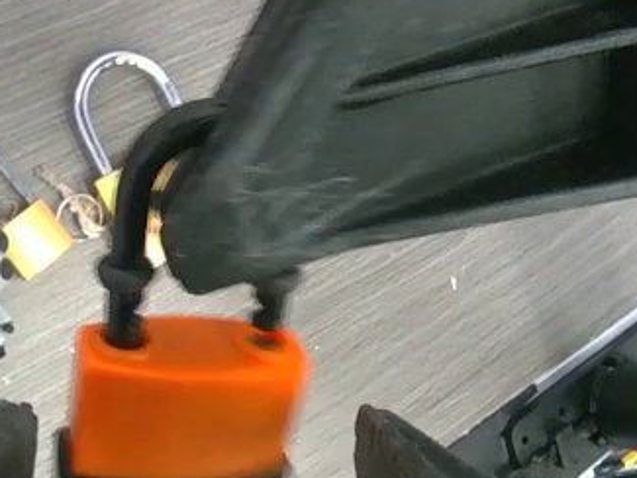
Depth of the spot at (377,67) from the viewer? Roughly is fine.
From the lens, the spot at (377,67) is about 11 centimeters away.
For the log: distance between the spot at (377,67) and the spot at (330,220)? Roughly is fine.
Straight-line distance, the spot at (377,67) to the spot at (330,220): 2 centimeters.
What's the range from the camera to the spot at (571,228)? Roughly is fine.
The camera sees the spot at (571,228) at a depth of 57 centimeters.
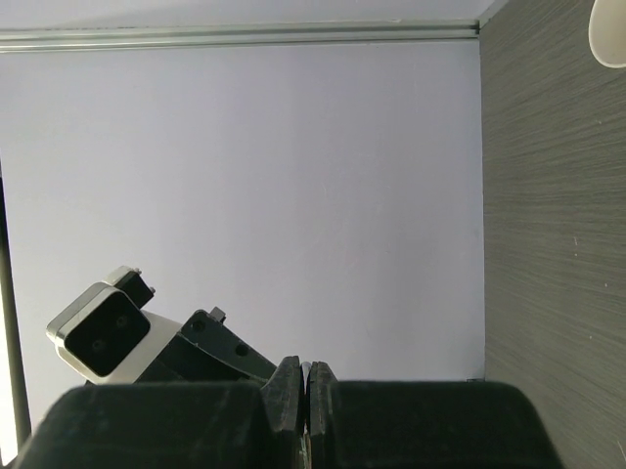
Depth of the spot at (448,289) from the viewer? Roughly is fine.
From the lens, the spot at (448,289) is about 77 centimeters away.
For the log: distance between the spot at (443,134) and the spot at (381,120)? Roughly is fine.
Straight-line distance, the spot at (443,134) to the spot at (381,120): 12 centimeters.
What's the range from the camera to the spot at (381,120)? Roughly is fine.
The camera sees the spot at (381,120) at a depth of 73 centimeters.
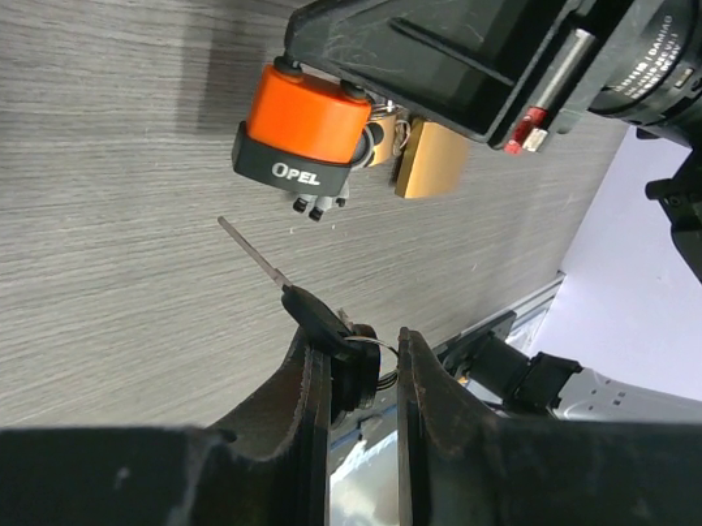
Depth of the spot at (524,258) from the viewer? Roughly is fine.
From the lens, the spot at (524,258) is about 64 centimeters away.
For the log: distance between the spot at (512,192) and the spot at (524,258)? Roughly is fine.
Straight-line distance, the spot at (512,192) to the spot at (524,258): 17 centimeters.
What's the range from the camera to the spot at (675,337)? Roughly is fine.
The camera sees the spot at (675,337) at a depth of 77 centimeters.
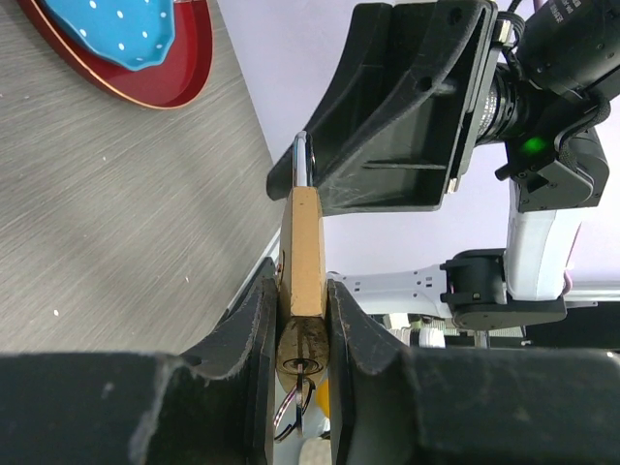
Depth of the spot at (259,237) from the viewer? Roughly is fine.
From the lens, the spot at (259,237) is about 73 centimeters away.
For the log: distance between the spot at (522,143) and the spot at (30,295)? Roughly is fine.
Straight-line distance, the spot at (522,143) to the spot at (30,295): 44 centimeters.
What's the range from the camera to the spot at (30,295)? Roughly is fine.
The camera sees the spot at (30,295) at a depth of 35 centimeters.
